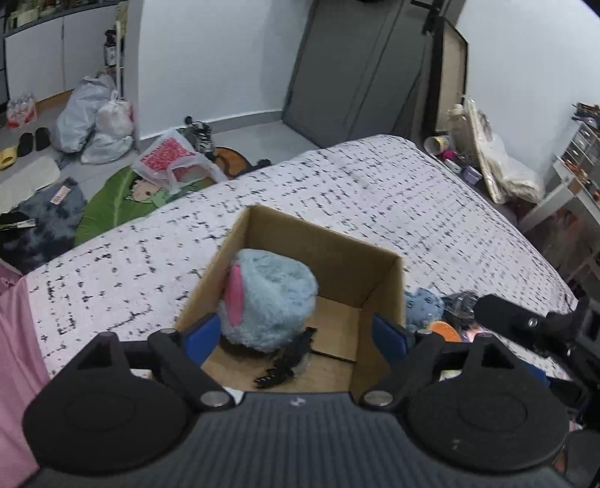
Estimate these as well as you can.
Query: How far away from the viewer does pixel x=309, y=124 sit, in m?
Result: About 1.499 m.
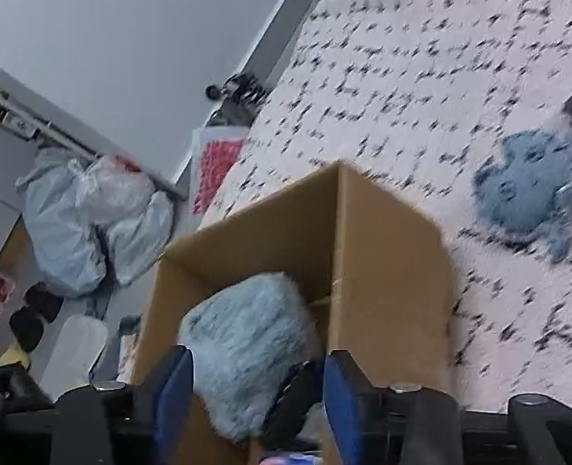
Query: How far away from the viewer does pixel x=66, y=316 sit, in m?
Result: About 1.705 m.
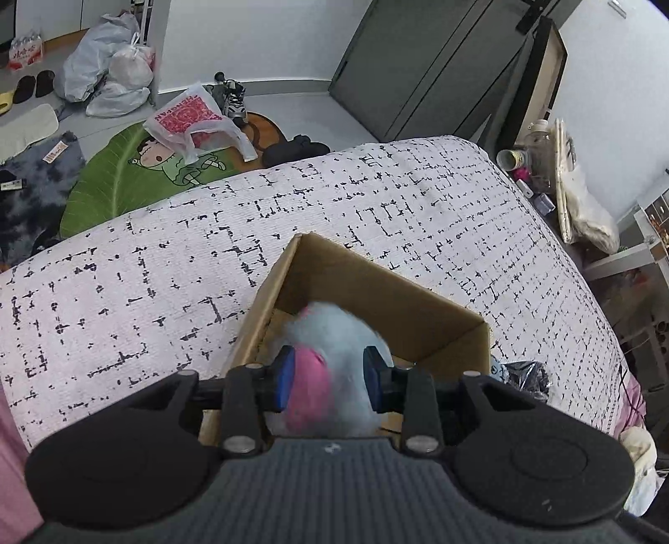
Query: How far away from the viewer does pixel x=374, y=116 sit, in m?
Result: About 1.322 m.
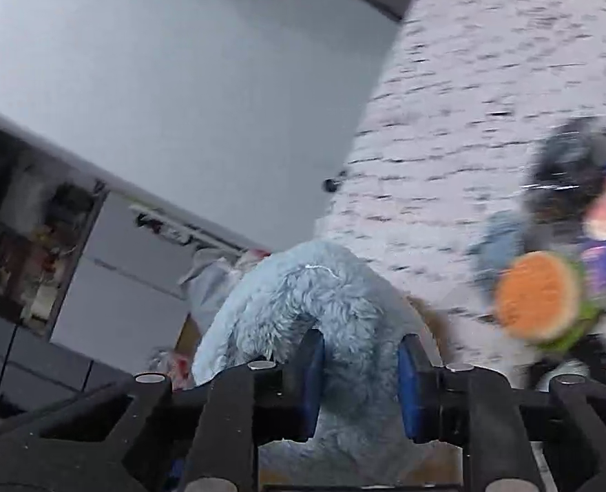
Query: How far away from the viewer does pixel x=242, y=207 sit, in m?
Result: About 1.494 m.
